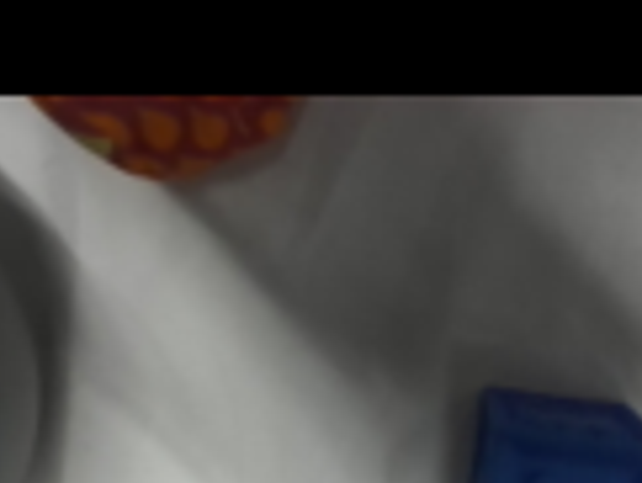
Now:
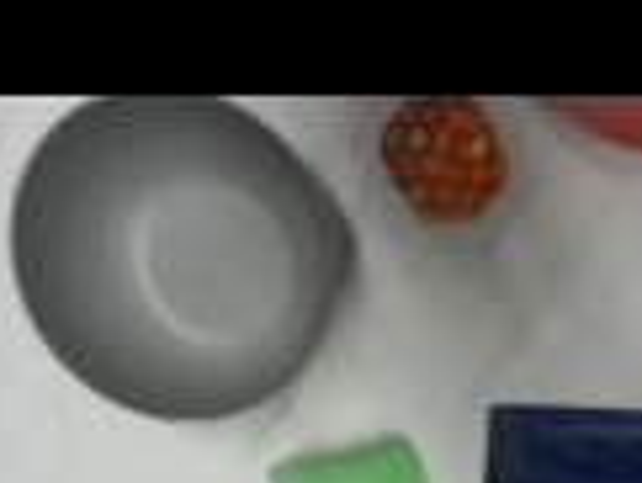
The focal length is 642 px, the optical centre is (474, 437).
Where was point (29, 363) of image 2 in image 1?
out of view
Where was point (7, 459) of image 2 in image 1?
out of view
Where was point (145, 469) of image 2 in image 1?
out of view
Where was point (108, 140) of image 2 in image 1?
out of view
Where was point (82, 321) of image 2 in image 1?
out of view
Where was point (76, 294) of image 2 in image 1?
out of view
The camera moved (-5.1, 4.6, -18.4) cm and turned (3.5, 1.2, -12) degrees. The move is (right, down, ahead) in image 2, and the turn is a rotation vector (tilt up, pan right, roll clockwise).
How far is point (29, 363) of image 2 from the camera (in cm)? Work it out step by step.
Same point in image 1: out of view, so can't triangulate
Depth by eye ≈ 41.8 cm
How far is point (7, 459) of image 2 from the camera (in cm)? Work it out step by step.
Same point in image 1: out of view, so can't triangulate
Depth by eye ≈ 43.4 cm
